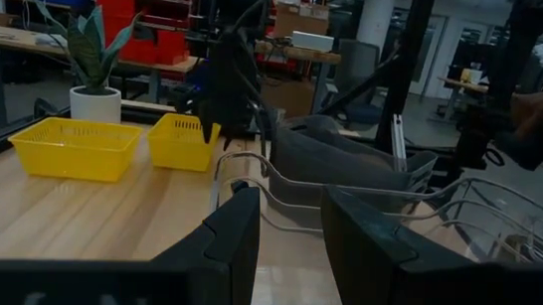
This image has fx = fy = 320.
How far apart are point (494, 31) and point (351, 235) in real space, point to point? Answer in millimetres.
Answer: It's about 5860mm.
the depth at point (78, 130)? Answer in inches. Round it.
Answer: Depth: 22in.
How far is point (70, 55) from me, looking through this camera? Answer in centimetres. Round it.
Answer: It's about 62cm away.
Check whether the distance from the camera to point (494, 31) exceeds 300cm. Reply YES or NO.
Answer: YES
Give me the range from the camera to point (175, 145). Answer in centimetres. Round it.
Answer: 55cm from the camera.
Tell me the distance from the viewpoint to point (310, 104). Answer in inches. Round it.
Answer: The camera is 110in from point (310, 104).
